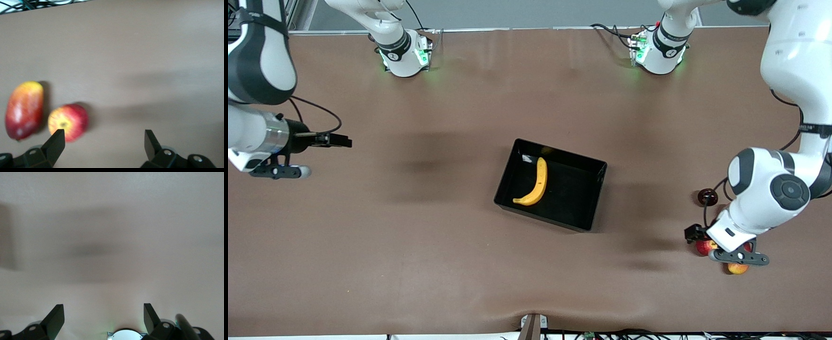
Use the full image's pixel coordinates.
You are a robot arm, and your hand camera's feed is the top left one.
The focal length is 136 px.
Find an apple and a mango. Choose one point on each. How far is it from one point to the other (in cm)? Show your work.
Apple: pixel (68, 121), depth ≈ 24.0 cm
Mango: pixel (24, 109), depth ≈ 25.4 cm
Gap across the image ≈ 9.1 cm
Depth gap = 25.4 - 24.0 = 1.4 cm
Distance = √(gap across the image² + depth gap²) = √(9.1² + 1.4²) = 9.2 cm
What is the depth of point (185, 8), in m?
0.294
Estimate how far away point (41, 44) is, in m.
0.307
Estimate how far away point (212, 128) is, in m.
0.290
